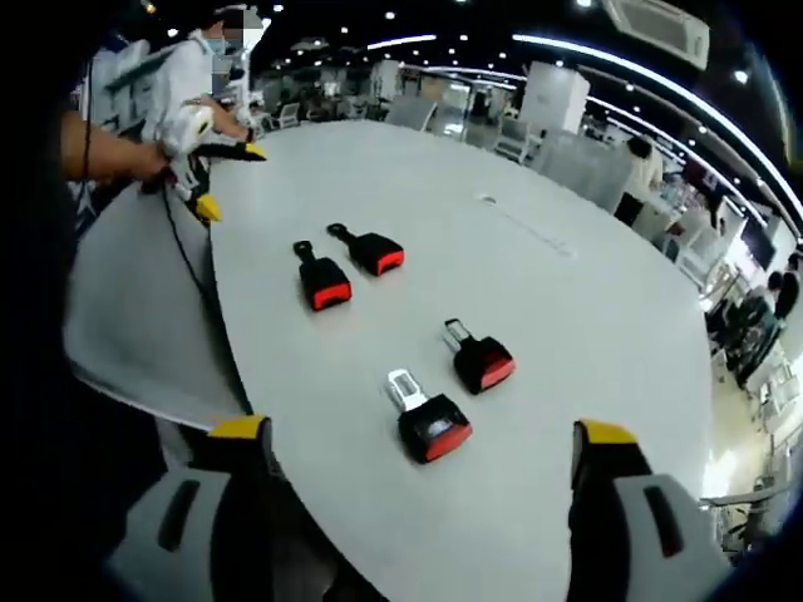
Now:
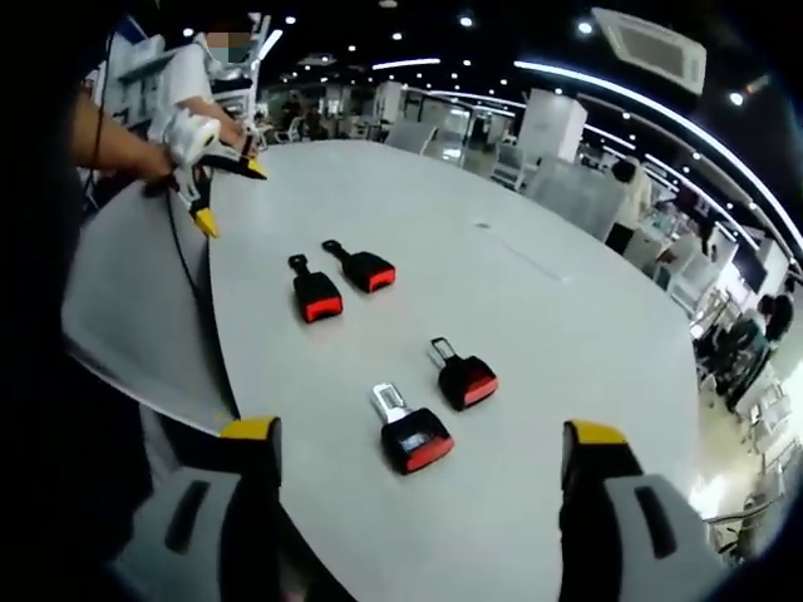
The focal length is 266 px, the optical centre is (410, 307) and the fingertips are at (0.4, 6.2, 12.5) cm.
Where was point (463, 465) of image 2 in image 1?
[481, 452]
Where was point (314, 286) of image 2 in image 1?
[321, 273]
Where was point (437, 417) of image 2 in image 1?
[454, 403]
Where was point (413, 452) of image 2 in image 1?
[431, 441]
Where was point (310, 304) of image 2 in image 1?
[318, 291]
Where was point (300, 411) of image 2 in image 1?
[311, 405]
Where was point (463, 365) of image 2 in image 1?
[479, 347]
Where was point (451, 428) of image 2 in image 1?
[468, 414]
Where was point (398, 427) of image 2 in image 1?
[415, 415]
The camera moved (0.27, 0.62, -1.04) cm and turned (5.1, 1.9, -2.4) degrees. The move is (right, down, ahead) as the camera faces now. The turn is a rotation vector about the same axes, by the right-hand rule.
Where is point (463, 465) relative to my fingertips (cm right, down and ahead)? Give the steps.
Match in image 1: (481, 452)
Lens distortion: too large to triangulate
Depth by eye ≈ 20.3 cm
Right of the camera ≈ 4.7 cm
Down from the camera ≈ 14.1 cm
From the fingertips = (right, down, depth) - fingertips = (4.7, 14.1, 20.3) - (0.4, 6.2, 12.5) = (4.3, 7.9, 7.8) cm
Between the fingers? no
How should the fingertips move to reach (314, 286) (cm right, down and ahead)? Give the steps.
Match in image 1: (321, 273)
Lens distortion: small
Corrected for the turn = (321, 273) rotated by (-5.1, -1.9, 2.4) degrees = (313, 293)
Parallax in y = 293 - 286 = 7 px, too small to triangulate
Depth by eye ≈ 30.5 cm
Right of the camera ≈ -11.6 cm
Down from the camera ≈ -2.5 cm
From the fingertips = (right, down, depth) - fingertips = (-11.6, -2.5, 30.5) - (0.4, 6.2, 12.5) = (-12.0, -8.7, 18.0) cm
Between the fingers? no
